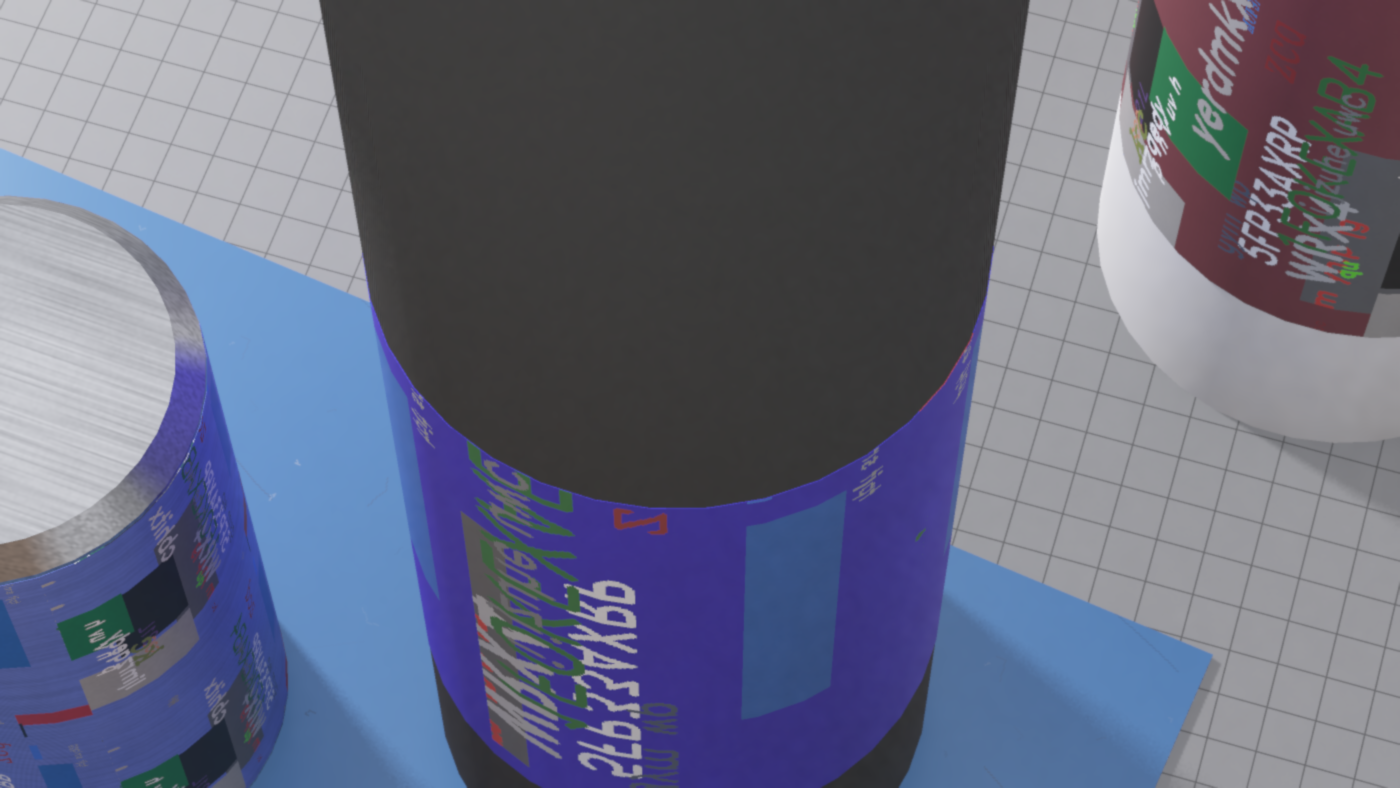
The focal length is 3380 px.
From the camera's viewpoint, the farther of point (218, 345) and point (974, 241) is point (218, 345).
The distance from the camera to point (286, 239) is 653 mm.
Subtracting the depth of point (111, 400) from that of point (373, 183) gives -78 mm.
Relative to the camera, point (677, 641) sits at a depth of 489 mm.
